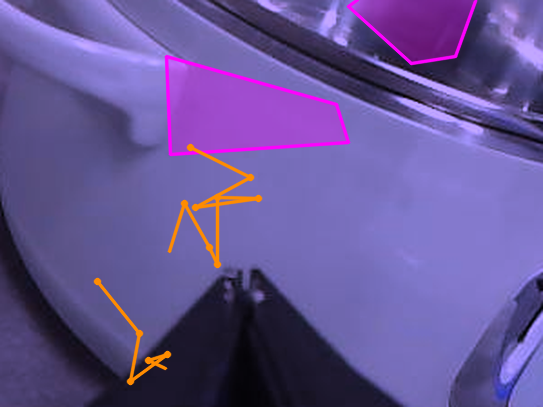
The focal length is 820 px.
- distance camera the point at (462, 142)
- 182 mm
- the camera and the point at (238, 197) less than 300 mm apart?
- Yes
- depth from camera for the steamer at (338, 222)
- 196 mm
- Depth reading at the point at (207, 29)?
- 187 mm
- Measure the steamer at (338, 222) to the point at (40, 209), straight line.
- 97 mm
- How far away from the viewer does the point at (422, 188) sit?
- 189 mm
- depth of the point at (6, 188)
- 266 mm
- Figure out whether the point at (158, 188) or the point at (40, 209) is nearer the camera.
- The point at (158, 188)
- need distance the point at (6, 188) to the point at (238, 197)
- 103 mm
